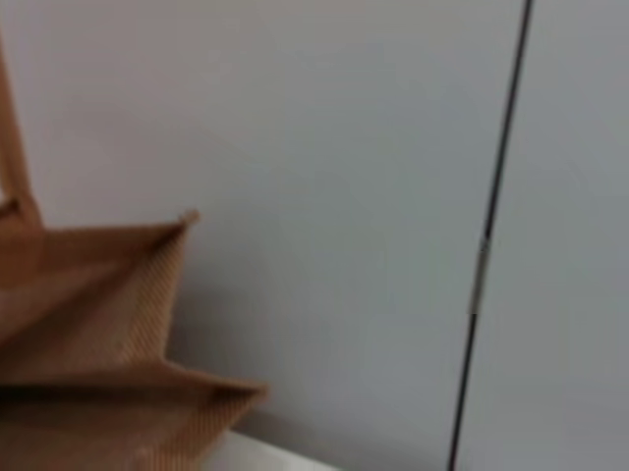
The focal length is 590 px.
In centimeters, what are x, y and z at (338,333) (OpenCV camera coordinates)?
(1.1, 5.9, 36.4)

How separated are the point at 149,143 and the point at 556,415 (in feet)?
0.924

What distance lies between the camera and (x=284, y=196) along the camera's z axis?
0.347m

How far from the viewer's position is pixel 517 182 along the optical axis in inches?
11.73

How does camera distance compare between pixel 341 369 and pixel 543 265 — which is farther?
pixel 341 369

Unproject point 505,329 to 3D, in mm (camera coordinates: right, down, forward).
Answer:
(99, 50, 321)

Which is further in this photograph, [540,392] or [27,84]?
[27,84]

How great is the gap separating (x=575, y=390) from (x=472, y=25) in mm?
194

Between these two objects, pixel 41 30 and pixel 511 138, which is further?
pixel 41 30

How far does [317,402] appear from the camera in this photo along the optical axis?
38.7 centimetres

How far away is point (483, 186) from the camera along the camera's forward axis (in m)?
0.303

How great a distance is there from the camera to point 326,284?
0.355 meters

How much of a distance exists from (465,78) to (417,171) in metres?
0.051

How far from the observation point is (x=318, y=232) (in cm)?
34.6

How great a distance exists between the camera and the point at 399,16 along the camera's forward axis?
293 mm

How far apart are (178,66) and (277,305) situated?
155 millimetres

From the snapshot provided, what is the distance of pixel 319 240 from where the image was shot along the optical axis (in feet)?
1.140

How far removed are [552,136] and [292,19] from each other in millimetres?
144

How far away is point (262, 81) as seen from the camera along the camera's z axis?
0.328 m

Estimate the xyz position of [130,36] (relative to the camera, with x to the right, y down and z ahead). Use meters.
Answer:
(-0.111, -0.116, 0.349)

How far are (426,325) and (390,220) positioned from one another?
0.065m
